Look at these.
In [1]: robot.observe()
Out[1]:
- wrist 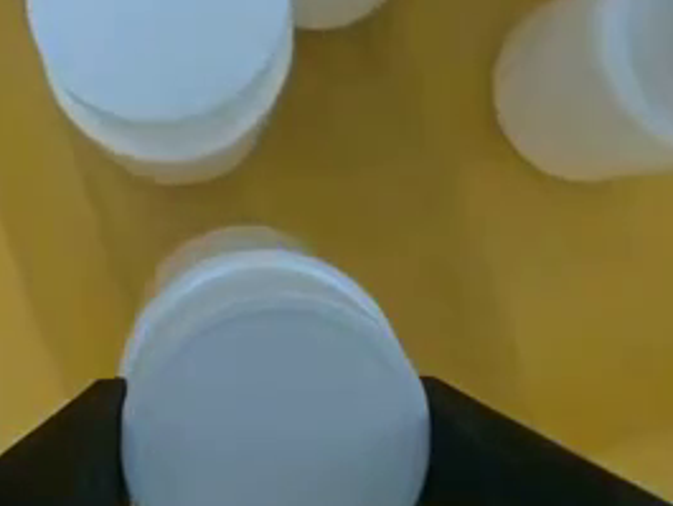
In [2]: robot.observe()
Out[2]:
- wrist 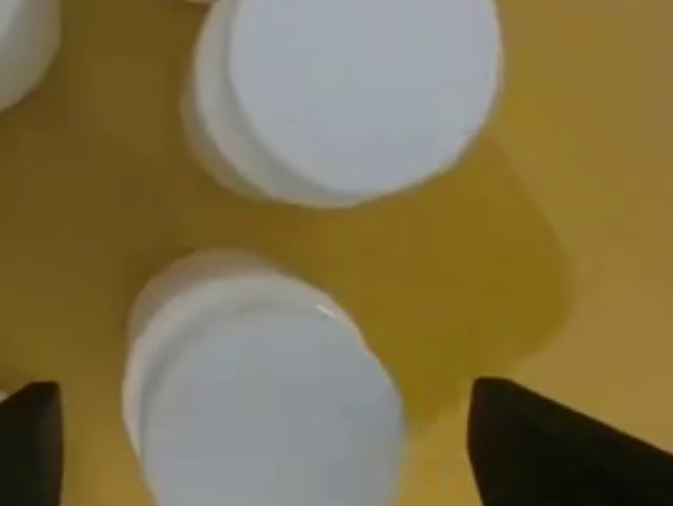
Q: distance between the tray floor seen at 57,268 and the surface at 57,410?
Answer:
0.073 m
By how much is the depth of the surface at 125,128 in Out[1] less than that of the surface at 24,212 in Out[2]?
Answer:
0.054 m
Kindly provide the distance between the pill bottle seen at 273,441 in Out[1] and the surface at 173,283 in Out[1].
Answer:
0.030 m
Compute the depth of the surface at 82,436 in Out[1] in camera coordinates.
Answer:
0.083 m
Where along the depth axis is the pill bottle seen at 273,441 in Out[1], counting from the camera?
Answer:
0.092 m
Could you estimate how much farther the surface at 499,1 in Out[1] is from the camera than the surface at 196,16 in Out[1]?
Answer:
0.080 m
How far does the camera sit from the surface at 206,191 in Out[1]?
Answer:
0.180 m
